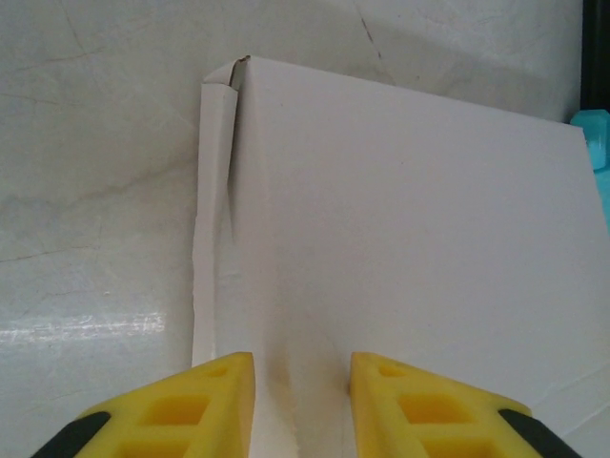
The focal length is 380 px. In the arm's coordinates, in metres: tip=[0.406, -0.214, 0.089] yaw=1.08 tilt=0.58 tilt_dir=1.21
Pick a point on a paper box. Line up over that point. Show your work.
Paper box: pixel (420, 229)
Spot straight below the gripper: (300, 369)
Offset right in the picture ≈ 0.056 m
Offset up in the picture ≈ 0.021 m
Picture right, in the arm's axes = (cos(yaw), sin(yaw)) = (cos(1.08), sin(1.08)) = (0.471, 0.882)
Picture up, in the arm's axes = (-sin(yaw), cos(yaw)) = (-0.882, 0.471)
Move = offset right * picture right + offset up * picture up = 0.056 * (0.471, 0.882) + 0.021 * (-0.882, 0.471) = (0.008, 0.059) m
Goal = tip + move = (0.406, -0.214) + (0.008, 0.059) = (0.414, -0.155) m
Length of the move = sqrt(0.008^2 + 0.059^2) = 0.060 m
Lined up already (within 0.02 m)? 0.060 >= 0.02, so no
